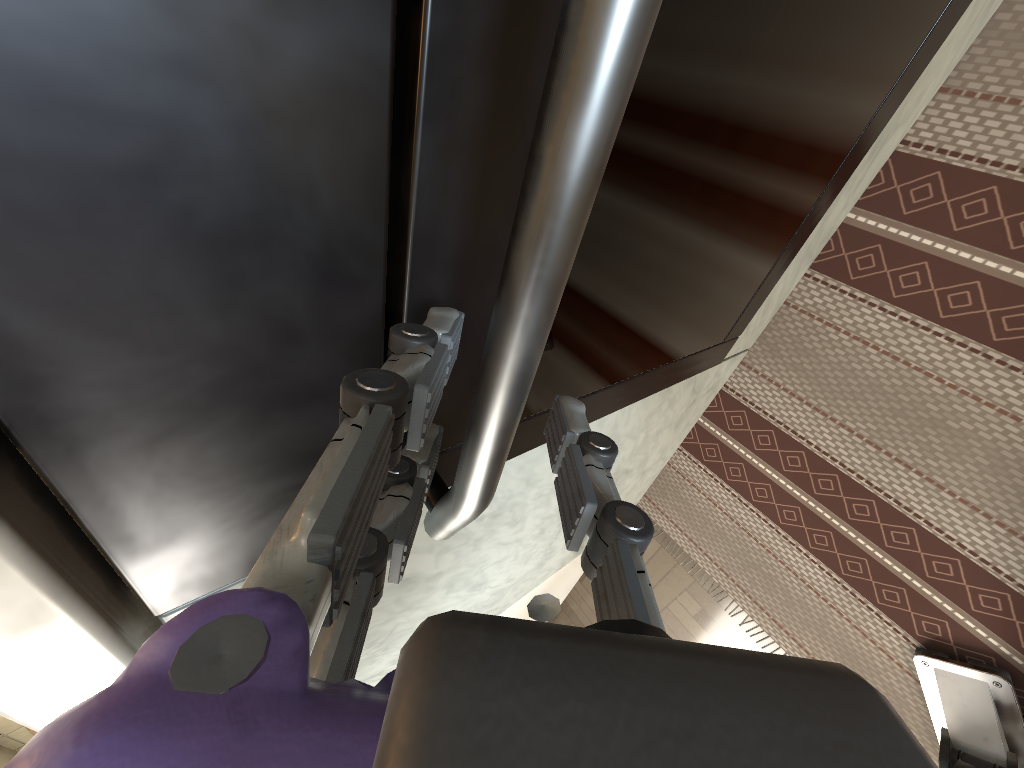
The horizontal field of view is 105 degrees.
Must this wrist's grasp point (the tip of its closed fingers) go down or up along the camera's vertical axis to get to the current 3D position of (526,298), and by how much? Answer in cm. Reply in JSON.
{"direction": "up", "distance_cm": 4.5}

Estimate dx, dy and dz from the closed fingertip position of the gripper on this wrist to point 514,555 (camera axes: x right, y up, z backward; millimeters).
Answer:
(8, -209, -362)

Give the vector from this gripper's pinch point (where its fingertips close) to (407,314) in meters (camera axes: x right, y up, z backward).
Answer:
(-0.039, 0.047, -0.012)

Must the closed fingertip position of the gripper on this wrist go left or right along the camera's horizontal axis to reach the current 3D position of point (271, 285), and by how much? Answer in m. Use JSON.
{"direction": "left", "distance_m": 0.074}

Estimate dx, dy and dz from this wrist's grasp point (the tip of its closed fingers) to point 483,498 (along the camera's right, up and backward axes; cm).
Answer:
(-0.9, -3.8, -3.6)

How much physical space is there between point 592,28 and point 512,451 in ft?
0.851

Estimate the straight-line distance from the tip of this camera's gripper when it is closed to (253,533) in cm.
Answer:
14.0

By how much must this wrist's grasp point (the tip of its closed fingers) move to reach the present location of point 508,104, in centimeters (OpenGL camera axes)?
(0.4, 11.6, 1.6)

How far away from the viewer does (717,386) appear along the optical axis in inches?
25.06

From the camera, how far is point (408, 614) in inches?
15.99

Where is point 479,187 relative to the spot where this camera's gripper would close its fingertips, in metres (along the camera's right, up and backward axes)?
(-0.007, 0.093, 0.004)

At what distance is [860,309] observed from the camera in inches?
23.02

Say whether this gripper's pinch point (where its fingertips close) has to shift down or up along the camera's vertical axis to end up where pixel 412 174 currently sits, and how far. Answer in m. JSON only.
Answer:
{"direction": "up", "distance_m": 0.089}

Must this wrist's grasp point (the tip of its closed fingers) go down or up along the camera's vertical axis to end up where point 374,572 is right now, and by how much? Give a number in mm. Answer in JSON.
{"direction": "down", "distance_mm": 36}

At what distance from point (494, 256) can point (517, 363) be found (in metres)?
0.063

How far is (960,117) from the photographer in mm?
473

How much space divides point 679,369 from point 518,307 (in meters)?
0.367

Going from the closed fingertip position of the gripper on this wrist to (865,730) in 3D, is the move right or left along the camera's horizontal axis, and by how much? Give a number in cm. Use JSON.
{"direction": "right", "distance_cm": 2.5}

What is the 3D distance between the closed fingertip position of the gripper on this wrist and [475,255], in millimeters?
75

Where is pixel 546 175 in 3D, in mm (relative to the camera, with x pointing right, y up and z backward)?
(9, 55, -103)
